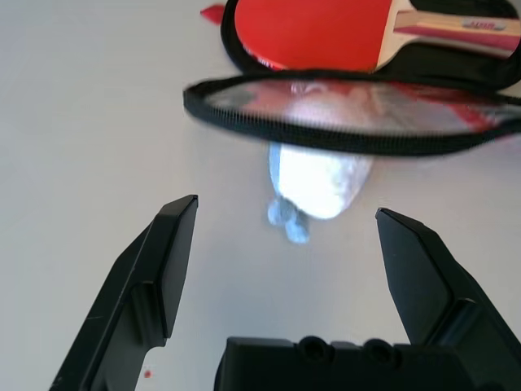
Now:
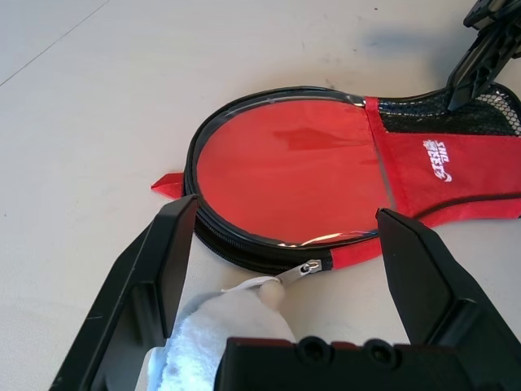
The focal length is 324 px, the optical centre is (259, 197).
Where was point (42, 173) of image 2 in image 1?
out of view
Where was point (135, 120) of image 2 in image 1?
out of view
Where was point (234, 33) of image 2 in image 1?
out of view
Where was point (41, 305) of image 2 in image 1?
[99, 87]
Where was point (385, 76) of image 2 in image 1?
out of view
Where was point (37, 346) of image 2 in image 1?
[95, 111]
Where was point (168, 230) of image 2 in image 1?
on the gripper
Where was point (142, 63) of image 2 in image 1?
out of view
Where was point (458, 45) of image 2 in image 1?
out of view
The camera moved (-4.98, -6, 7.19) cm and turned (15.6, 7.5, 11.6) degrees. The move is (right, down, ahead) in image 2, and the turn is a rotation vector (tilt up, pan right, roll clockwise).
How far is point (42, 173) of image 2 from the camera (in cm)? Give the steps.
Match in image 1: out of view, so can't triangulate
Depth by eye ~ 28.6 cm
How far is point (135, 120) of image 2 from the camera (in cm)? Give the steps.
Match in image 1: out of view, so can't triangulate
Depth by eye ~ 31.0 cm
